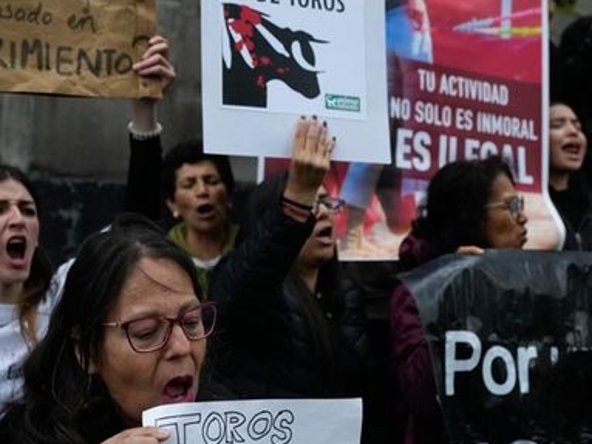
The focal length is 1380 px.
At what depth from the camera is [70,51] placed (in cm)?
387

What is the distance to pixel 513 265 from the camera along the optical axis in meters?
4.23

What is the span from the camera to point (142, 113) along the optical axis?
4053mm

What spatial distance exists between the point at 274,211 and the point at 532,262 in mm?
956

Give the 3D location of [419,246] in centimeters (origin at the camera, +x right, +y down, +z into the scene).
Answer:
(40, 8, 450)

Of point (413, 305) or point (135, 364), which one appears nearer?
point (135, 364)

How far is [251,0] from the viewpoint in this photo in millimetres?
4006

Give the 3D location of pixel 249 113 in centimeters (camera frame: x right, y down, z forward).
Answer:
(-13, -31, 393)

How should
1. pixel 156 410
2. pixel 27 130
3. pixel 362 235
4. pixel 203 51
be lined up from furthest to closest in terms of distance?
pixel 27 130
pixel 362 235
pixel 203 51
pixel 156 410

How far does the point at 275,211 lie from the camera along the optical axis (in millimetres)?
3764

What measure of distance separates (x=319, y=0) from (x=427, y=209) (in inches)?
32.7

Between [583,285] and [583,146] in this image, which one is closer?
[583,285]

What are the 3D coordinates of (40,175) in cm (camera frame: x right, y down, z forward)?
(-113, -21, 616)

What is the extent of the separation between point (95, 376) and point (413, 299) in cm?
165

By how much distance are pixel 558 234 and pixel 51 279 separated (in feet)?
6.62

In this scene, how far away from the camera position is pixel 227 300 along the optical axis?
12.5 feet

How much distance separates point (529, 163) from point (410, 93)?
607mm

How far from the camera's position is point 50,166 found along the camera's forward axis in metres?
6.22

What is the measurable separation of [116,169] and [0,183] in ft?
7.72

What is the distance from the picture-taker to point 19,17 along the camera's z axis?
3819 mm

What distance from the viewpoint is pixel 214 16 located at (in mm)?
3925

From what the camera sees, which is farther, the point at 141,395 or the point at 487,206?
the point at 487,206

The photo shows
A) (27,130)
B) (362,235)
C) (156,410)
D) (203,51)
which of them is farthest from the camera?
(27,130)
